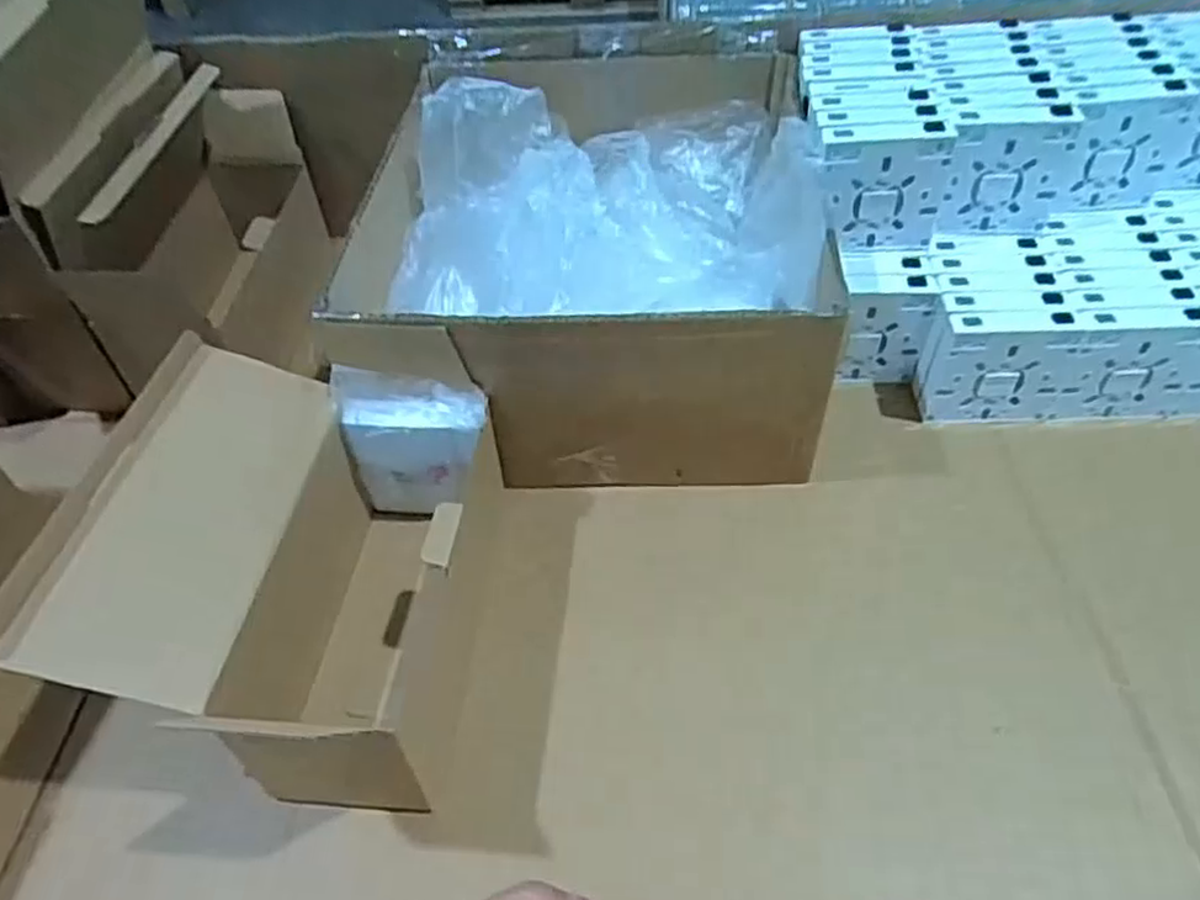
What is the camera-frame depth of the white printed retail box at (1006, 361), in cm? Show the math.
Edge pixels: (916, 370), (1080, 370)
Physical size across the line of sight ~ 11.5 cm
Size in pixels = 1080 - 916 = 164 px
Focal length ~ 820 px
Depth = focal length * physical size / size in pixels = 820 * 11.5 / 164 = 57.5 cm
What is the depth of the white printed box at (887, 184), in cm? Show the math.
Edge pixels: (824, 177), (950, 177)
Physical size across the line of sight ~ 8.7 cm
Size in pixels = 950 - 824 = 126 px
Depth = focal length * physical size / size in pixels = 820 * 8.7 / 126 = 56.6 cm
